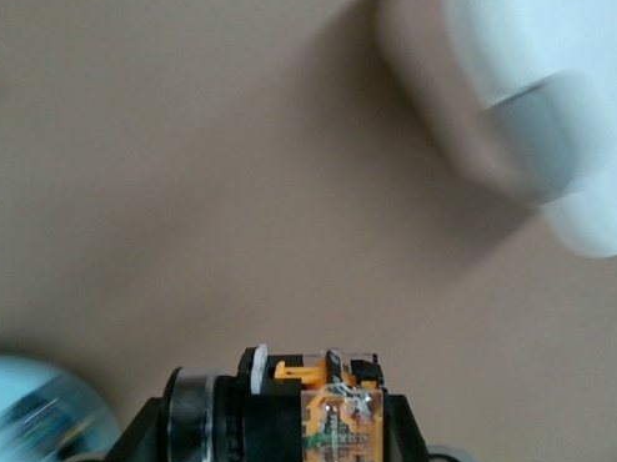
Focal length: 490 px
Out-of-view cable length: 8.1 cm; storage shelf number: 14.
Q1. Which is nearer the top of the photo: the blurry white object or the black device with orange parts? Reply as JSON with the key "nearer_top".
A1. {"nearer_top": "blurry white object"}

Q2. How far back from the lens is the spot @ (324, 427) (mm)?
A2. 137 mm

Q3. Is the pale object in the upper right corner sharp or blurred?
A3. It is clearly blurred.

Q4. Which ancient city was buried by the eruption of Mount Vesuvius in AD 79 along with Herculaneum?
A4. Pompeii

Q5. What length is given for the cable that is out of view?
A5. The out-of-view cable is given as 8.1 cm long.

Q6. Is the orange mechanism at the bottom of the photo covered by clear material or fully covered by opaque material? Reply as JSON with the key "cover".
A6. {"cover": "clear"}

